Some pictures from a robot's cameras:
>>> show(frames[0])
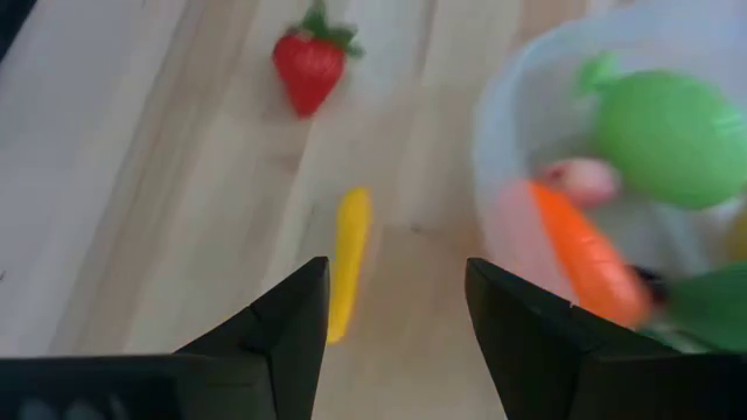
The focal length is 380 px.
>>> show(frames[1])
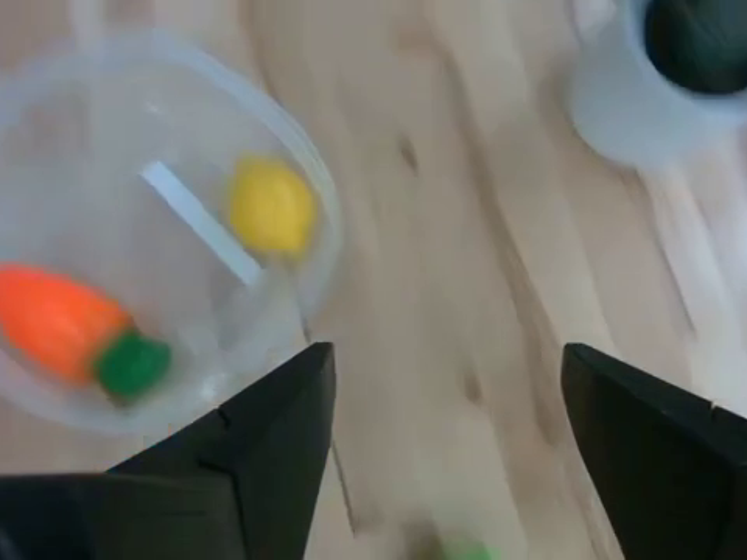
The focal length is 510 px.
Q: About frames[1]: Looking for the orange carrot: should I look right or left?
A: Left.
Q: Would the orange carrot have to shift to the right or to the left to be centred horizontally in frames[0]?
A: Left.
